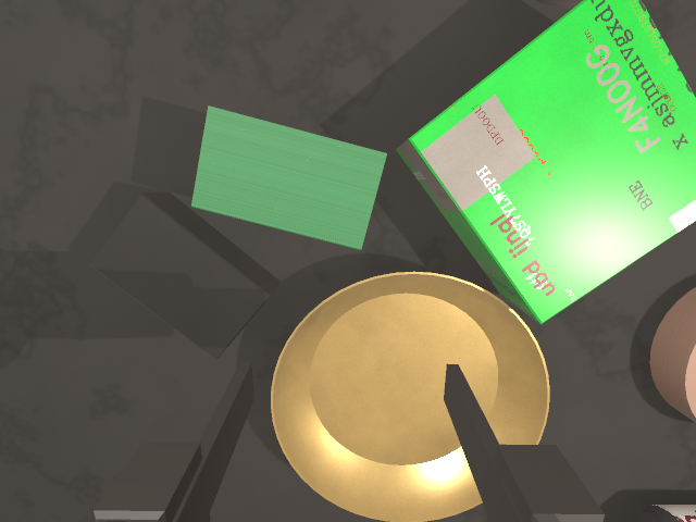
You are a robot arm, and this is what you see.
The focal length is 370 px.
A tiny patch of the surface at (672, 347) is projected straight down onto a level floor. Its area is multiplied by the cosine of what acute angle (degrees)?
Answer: about 90 deg
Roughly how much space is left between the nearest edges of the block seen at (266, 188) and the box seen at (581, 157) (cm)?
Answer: about 1.1 cm
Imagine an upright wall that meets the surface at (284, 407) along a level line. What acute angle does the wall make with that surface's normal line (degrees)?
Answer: about 57 deg
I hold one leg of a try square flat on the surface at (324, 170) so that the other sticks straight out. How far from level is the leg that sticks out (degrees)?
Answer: about 90 deg
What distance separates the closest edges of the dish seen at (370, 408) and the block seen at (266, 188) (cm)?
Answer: about 1.9 cm
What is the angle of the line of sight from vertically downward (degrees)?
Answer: about 12 deg
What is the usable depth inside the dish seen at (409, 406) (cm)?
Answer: about 2.3 cm
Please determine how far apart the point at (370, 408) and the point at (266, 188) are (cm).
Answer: about 14.6 cm
